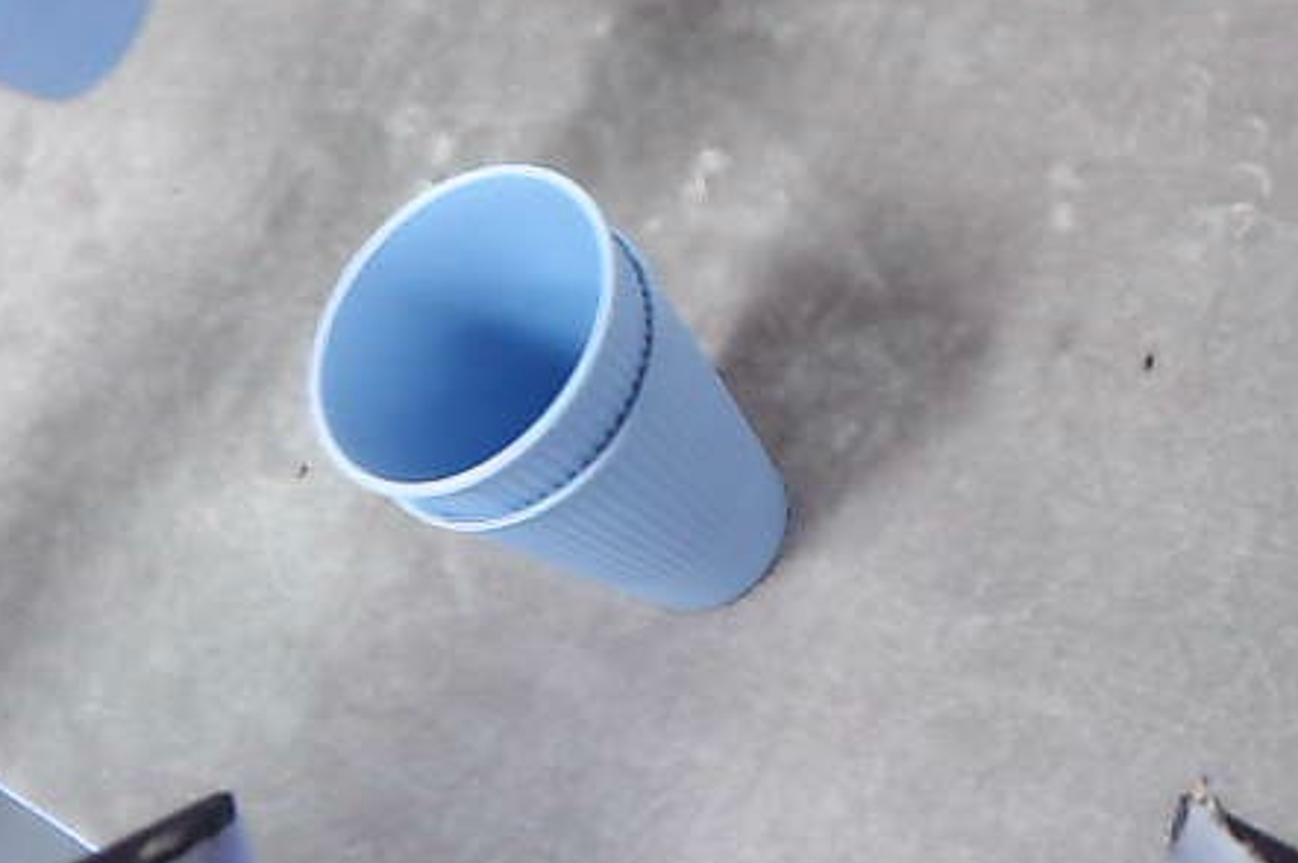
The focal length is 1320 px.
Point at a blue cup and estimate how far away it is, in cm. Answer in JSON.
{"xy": [509, 386], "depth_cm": 35.9}
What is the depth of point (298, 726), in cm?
45.4
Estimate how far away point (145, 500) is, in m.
0.528
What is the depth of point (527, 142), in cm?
49.8
